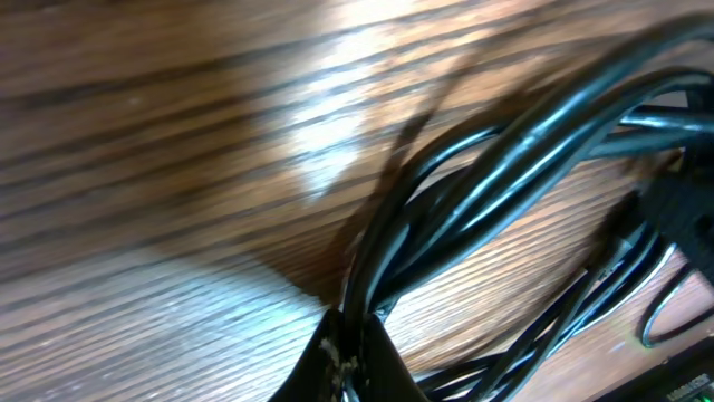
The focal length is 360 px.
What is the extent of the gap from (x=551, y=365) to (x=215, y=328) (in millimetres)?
203

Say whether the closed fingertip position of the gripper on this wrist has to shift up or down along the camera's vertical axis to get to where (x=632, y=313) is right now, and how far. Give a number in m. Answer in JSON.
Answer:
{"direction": "down", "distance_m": 0.032}

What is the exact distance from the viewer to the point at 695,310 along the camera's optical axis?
10.41 inches

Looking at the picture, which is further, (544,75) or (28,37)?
(544,75)

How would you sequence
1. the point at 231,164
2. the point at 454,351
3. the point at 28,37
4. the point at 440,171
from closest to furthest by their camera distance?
1. the point at 28,37
2. the point at 231,164
3. the point at 440,171
4. the point at 454,351

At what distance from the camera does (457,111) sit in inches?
3.17

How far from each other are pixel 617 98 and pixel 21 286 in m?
0.130

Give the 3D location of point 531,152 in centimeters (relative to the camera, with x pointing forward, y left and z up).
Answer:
(8.1, -3.9, 1.1)

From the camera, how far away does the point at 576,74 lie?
83 mm

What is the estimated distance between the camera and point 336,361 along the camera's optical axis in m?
0.068

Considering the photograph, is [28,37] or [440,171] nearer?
[28,37]

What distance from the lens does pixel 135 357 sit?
8.6 centimetres

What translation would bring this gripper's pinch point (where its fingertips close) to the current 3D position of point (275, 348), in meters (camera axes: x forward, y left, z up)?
(0.009, 0.023, -0.009)

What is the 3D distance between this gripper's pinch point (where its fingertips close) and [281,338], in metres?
0.023

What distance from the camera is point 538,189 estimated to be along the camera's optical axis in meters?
0.086

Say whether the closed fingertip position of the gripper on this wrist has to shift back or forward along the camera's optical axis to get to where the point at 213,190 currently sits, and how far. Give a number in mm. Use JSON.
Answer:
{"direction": "back", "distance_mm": 26}

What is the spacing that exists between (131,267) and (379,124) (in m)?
0.058

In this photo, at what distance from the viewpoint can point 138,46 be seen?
52 millimetres

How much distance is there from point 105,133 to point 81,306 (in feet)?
0.129

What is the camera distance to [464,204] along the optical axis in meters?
0.084

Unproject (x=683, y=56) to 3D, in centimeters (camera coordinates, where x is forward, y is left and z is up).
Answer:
(9.8, -8.9, 4.0)

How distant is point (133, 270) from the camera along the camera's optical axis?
7.3 centimetres

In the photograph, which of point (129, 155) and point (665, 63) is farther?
point (665, 63)

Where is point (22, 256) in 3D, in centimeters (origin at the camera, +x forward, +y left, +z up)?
(6.3, 5.9, -1.0)

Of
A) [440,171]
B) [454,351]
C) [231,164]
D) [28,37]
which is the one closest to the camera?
[28,37]

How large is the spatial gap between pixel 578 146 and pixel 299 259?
7.1 cm
